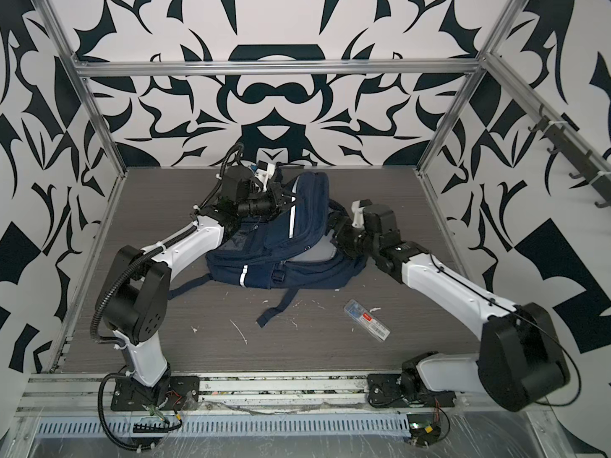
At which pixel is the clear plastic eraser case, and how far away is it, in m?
(353, 308), 0.879 m
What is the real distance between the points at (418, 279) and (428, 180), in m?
0.825
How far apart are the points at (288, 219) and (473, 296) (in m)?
0.418
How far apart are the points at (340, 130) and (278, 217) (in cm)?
55.0
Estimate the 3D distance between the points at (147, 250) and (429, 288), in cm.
49.0
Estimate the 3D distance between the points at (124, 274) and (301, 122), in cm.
87.4
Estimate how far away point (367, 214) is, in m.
0.694
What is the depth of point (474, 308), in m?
0.477
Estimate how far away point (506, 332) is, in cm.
42.6
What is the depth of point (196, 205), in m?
0.710
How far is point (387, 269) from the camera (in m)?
0.633
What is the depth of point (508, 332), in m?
0.427
